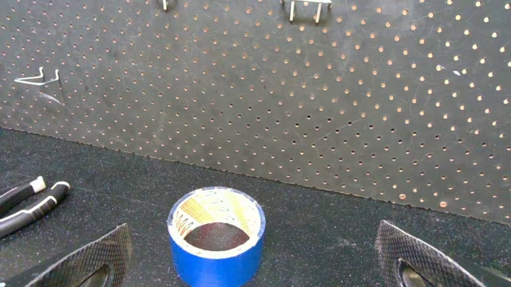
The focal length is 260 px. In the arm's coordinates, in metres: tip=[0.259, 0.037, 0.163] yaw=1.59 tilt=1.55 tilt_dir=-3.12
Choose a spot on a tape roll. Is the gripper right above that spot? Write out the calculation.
Tape roll: pixel (216, 234)
Spot straight below the gripper: below the image
Error right in the image ~ -0.032 m
Error up in the image ~ 0.130 m
Image right, in the arm's axes = (cos(yaw), sin(yaw)) = (cos(1.59), sin(1.59)) = (-0.019, 1.000)
Image up, in the arm's axes = (-sin(yaw), cos(yaw)) = (-1.000, -0.019)
Move = error right * image right + error up * image up = -0.032 * (-0.019, 1.000) + 0.130 * (-1.000, -0.019) = (-0.129, -0.034) m
Target = tip + move = (0.259, 0.037) + (-0.129, -0.034) = (0.130, 0.003) m
Distance to move = sqrt((-0.129)**2 + (-0.034)**2) = 0.133 m
Lined up (within 0.02 m)? 0.133 >= 0.02, so no
